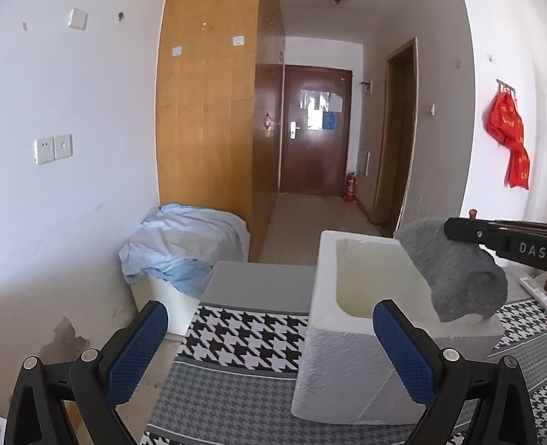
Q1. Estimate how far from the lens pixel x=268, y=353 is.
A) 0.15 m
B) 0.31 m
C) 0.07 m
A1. B)

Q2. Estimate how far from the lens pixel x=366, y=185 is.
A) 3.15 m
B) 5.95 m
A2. A)

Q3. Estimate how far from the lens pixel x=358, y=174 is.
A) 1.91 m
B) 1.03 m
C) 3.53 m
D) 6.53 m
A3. C)

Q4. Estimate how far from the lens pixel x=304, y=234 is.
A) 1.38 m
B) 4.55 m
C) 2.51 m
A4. C)

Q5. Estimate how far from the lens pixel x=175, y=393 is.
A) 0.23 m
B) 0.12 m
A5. A)

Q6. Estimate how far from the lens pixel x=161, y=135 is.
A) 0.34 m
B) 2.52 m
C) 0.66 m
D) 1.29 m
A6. D)

